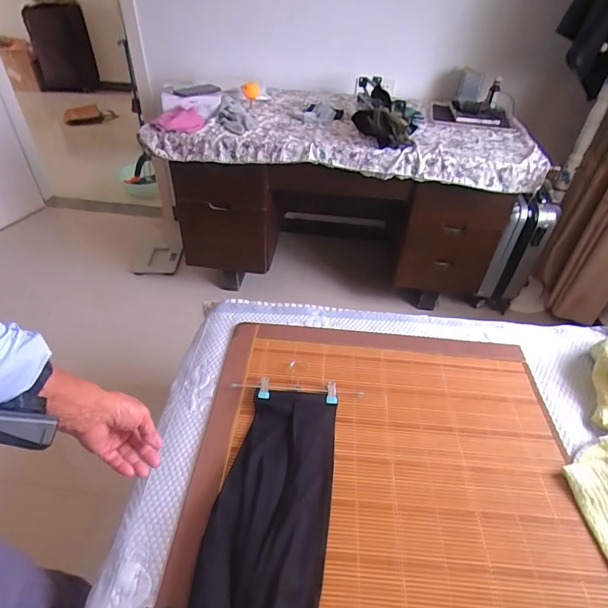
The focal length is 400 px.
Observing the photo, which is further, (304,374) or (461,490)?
(304,374)

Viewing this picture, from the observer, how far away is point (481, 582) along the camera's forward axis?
64.2 cm

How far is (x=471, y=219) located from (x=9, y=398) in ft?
4.882

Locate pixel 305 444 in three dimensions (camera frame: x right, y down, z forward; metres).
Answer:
(0.004, 0.280, 0.788)

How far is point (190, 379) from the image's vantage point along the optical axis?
92.9 centimetres

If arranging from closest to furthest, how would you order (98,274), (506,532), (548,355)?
1. (506,532)
2. (548,355)
3. (98,274)

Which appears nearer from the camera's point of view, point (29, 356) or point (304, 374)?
point (29, 356)

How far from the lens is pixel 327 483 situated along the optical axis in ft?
2.449

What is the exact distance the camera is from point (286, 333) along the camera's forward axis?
103.7 centimetres

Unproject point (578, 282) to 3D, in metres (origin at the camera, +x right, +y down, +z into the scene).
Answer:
(1.222, -0.098, 1.763)

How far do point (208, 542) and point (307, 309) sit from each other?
0.626 metres

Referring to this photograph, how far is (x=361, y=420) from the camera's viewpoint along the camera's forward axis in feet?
2.819

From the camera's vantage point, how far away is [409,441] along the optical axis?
32.46 inches

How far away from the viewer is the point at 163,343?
203.1cm

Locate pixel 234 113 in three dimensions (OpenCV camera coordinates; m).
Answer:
(-0.245, -0.674, 1.400)

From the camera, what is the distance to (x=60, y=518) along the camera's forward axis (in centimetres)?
114.8

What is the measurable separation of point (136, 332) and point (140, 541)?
1538 millimetres

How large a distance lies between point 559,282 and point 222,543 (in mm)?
1839

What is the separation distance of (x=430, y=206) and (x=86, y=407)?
1.315 meters

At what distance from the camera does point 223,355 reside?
97.6 centimetres

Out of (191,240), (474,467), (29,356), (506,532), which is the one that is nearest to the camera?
(29,356)

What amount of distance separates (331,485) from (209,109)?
1.335 meters
